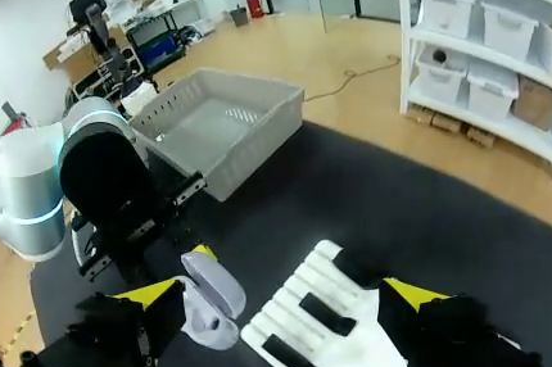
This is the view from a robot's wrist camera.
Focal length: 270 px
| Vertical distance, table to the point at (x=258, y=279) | 0 mm |
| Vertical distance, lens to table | 305 mm |
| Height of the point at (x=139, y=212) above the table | 173 mm |
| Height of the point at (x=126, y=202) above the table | 179 mm |
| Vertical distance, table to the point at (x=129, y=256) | 157 mm |
